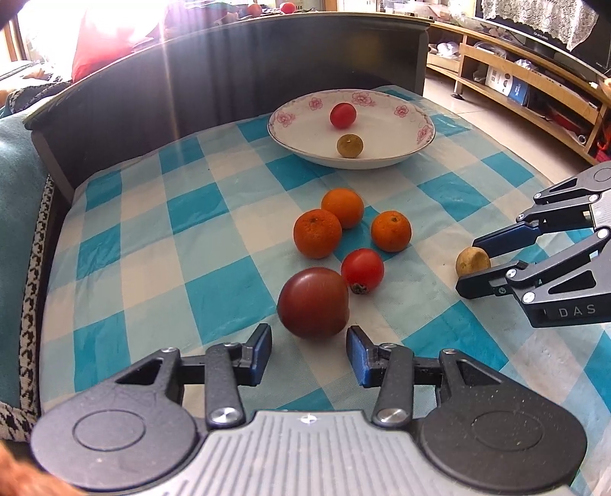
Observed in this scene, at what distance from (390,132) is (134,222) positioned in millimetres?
300

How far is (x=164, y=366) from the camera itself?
80 millimetres

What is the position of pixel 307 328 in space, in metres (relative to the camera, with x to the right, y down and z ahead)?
(0.000, 0.032, 0.139)

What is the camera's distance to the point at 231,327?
0.178 m

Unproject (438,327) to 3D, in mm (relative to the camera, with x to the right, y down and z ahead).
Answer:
(85, 41, 168)

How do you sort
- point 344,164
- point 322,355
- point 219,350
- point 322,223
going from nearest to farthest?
point 219,350
point 322,355
point 322,223
point 344,164

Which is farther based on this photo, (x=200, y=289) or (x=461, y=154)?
(x=461, y=154)

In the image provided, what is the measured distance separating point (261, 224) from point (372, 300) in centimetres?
11.1

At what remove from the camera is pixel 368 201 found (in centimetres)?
24.5

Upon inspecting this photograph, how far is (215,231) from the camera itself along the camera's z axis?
0.233m

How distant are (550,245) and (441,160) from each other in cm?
15.1

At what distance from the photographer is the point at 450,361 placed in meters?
0.085

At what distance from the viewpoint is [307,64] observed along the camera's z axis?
33.6 centimetres

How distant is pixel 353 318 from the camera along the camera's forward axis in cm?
17.9

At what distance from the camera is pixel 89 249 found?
0.227 meters

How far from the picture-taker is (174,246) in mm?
225

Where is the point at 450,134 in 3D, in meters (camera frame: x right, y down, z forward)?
(0.188, -0.171, 0.311)

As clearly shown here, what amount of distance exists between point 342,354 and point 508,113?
156.3 cm

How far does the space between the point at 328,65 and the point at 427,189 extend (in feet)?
0.862

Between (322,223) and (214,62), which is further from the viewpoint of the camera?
(214,62)

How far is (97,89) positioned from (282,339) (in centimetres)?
35.1

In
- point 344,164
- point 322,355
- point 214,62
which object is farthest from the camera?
point 214,62

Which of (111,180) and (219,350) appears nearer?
(219,350)
